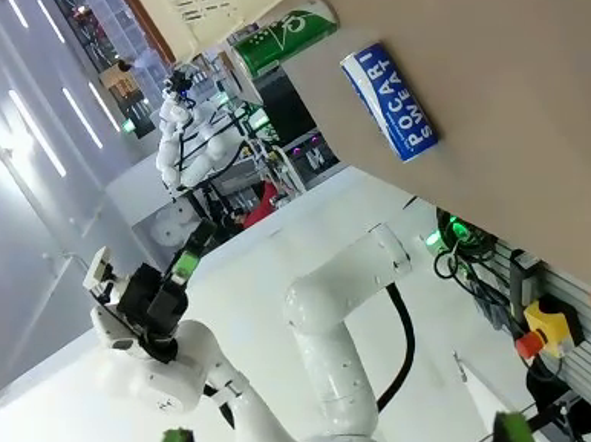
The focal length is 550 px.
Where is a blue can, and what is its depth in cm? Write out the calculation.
Location: (375, 78)
Edge pixels: (359, 50), (421, 152)
Size in the image = sqrt((421 - 359)**2 + (152 - 50)**2) = 119 px
Real size ~ 13.3 cm
Depth = focal length * real size / size in the image = 550 * 13.3 / 119 = 61.5 cm
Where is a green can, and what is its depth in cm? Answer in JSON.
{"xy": [270, 46], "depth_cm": 64.9}
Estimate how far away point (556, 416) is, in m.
0.967
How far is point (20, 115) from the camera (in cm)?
431.3
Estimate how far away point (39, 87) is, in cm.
511.0
